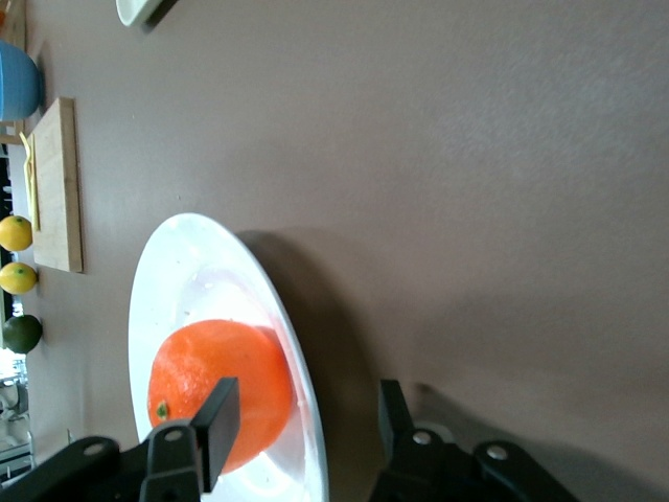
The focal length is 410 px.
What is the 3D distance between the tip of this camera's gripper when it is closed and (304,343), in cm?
4.9

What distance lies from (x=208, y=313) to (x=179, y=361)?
8.7cm

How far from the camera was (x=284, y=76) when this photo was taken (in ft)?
0.688

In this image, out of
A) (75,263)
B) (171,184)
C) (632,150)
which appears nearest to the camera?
(632,150)

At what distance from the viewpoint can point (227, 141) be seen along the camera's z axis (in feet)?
0.838

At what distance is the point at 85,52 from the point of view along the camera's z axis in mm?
487

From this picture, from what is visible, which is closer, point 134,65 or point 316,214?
point 316,214

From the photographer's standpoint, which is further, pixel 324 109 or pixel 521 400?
pixel 324 109

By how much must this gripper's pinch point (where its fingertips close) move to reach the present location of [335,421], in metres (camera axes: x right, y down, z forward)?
(0.010, 0.023, 0.034)

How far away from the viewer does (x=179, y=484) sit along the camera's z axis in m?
0.089

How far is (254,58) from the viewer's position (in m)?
0.229

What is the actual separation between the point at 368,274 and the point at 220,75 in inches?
6.77

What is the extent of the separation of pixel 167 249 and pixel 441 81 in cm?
19.2

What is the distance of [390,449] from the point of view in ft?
0.404

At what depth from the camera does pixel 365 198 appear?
175mm

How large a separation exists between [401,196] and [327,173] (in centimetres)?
4.5

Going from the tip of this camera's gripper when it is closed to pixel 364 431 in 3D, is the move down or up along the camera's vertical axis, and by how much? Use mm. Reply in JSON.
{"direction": "down", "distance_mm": 22}

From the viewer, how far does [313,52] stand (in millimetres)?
193

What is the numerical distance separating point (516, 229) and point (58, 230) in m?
0.675

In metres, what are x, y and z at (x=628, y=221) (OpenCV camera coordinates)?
(0.078, -0.008, 0.107)

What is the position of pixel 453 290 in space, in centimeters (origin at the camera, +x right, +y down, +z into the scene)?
(4.2, 1.4, 14.7)

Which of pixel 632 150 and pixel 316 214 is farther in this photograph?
pixel 316 214

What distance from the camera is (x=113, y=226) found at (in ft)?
1.456

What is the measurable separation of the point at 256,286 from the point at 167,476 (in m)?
0.111

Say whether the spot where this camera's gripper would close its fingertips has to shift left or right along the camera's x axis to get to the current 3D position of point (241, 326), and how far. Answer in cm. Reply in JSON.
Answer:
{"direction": "left", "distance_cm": 3.6}

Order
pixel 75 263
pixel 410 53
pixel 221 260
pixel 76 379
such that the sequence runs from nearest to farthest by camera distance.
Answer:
pixel 410 53 < pixel 221 260 < pixel 75 263 < pixel 76 379

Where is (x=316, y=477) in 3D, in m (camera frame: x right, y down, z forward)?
(-0.009, 0.093, 0.167)
